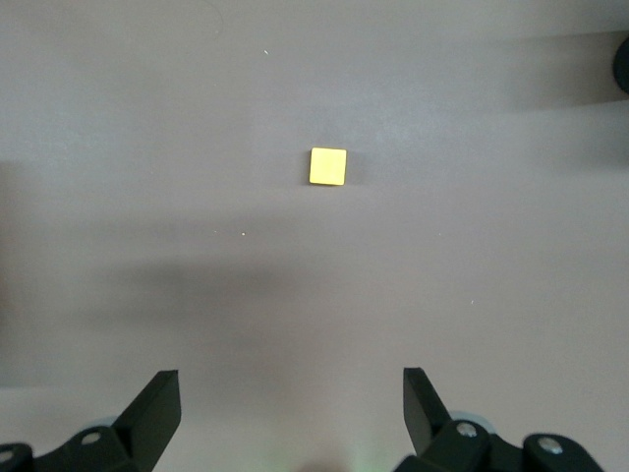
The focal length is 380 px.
Where along the depth axis is point 608,383, counting from the camera? Give it in cm. -> 65.5 centimeters
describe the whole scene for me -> a smooth grey surface fills most of the view, with a small yellow block sitting alone above the middle. two black gripper fingers reach in from the bottom corners, spread apart. part of a dark rounded object shows at the upper right edge, and there are soft shadows and a few tiny white specks on the surface.
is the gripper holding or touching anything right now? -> no, the gripper is open and isn't holding anything.
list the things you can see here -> a small yellow block, two black gripper fingers, a plain grey surface and part of a dark object at the right edge.
How far from the camera would you say point 54,369 is? Give it in cm. -> 65.5 centimeters
does the block at pixel 329,166 exceed 40 centimeters in distance from the camera
Answer yes or no. -> yes
